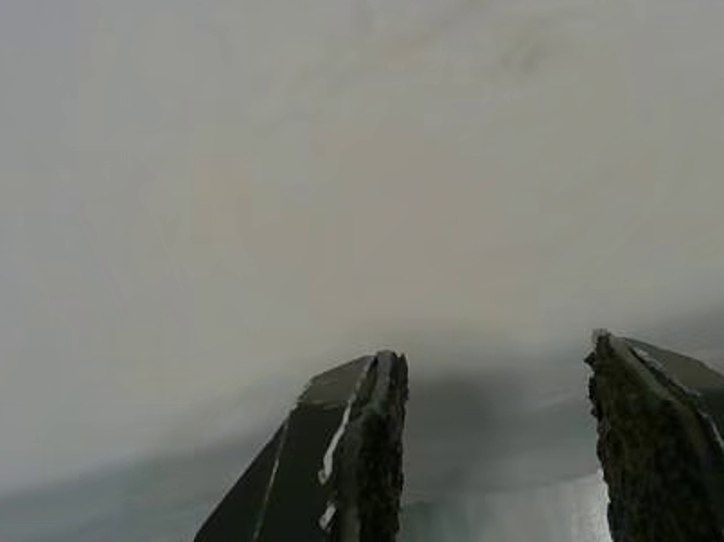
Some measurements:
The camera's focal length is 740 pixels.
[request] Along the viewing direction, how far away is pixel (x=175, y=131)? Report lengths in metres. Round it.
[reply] 0.28 metres
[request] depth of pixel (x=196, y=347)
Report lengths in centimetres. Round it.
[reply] 26 centimetres
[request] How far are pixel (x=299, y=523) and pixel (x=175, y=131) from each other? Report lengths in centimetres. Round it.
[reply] 24 centimetres
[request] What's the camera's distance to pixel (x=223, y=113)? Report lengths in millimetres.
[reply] 281 millimetres
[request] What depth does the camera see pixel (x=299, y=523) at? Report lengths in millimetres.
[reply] 67 millimetres
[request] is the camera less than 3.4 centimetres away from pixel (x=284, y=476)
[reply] No
